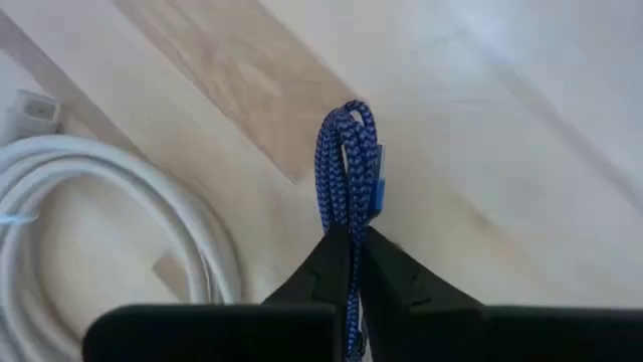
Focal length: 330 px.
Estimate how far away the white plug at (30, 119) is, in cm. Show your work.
Real size ≈ 2.4 cm
Endpoints: (30, 92), (30, 136)
Size in the image = 136 − 92 = 44 px
Depth = focal length × real size / size in the image = 330 × 2.4 / 44 = 18.0 cm
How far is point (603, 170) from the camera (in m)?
0.114
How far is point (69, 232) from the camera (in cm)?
19.1
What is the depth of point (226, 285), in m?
0.162
